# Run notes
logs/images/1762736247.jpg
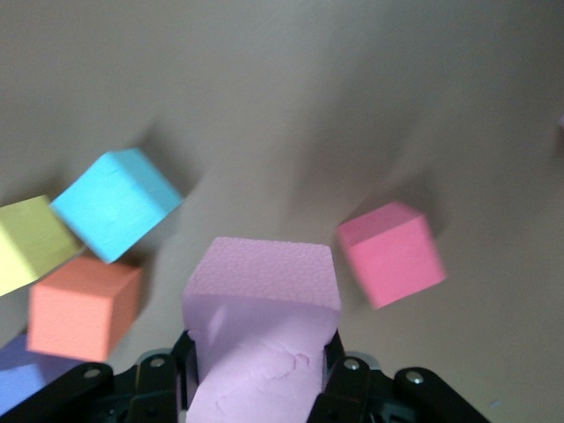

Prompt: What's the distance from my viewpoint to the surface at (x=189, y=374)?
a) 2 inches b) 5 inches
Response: b

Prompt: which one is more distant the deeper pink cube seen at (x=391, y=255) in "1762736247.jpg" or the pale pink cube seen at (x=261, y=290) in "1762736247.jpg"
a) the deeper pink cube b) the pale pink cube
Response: a

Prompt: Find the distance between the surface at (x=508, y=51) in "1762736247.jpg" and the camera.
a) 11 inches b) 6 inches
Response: a

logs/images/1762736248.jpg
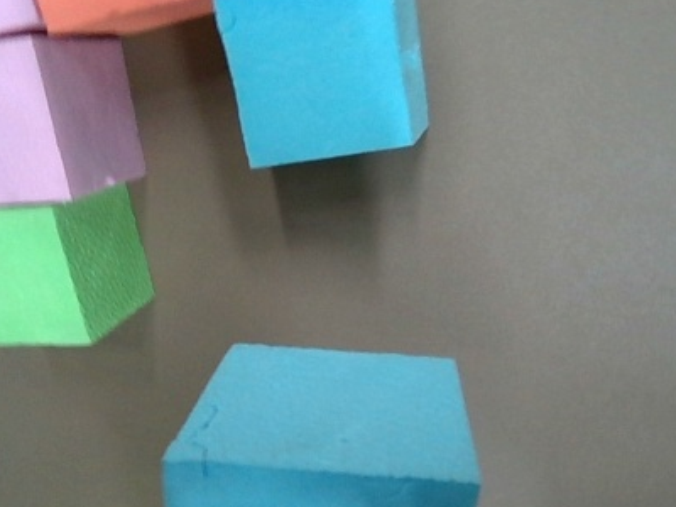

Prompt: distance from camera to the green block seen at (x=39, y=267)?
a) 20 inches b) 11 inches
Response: b

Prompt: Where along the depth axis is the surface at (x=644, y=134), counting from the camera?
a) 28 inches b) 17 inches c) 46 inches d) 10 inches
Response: d

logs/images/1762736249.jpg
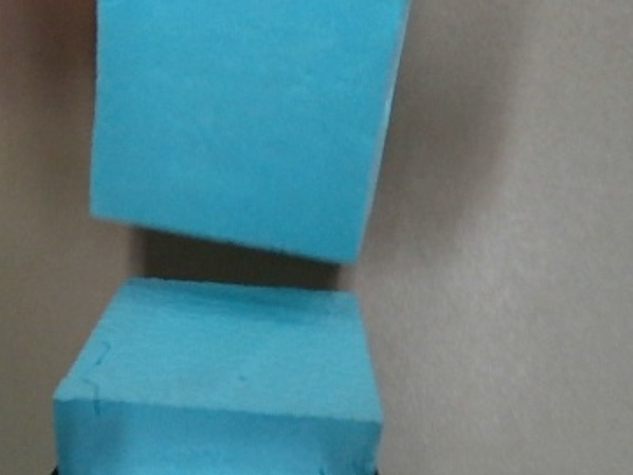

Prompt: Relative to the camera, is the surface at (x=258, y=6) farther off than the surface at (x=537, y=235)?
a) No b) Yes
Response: a

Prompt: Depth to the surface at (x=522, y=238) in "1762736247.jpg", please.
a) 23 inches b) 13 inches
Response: b

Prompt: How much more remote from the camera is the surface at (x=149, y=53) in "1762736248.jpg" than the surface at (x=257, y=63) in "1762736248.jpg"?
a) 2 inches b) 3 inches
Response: b

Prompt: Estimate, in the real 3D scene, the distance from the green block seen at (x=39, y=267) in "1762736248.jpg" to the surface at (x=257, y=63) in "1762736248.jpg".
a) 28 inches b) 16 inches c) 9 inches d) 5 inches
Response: d

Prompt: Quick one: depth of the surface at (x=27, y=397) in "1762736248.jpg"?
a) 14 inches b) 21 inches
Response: a

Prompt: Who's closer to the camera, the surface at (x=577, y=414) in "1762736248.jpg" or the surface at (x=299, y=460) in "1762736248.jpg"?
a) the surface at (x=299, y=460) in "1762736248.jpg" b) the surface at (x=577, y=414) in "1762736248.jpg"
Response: a

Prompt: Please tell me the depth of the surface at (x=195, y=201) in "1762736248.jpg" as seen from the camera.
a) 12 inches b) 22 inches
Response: a

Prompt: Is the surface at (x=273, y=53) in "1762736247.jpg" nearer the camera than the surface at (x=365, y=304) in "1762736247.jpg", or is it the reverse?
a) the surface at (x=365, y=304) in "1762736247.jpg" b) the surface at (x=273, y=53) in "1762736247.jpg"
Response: b

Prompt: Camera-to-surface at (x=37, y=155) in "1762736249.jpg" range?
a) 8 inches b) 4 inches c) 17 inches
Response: a

